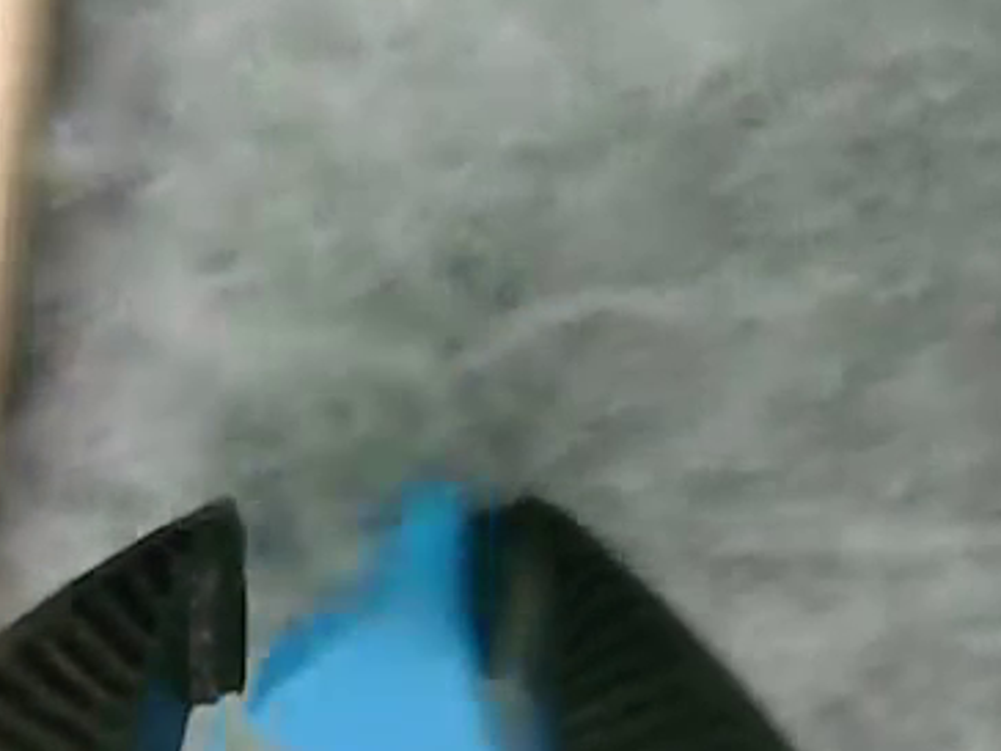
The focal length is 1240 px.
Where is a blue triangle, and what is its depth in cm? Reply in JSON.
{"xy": [372, 691], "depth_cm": 12.0}
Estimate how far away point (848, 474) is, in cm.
11.3
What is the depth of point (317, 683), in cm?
12.1
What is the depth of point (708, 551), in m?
0.119
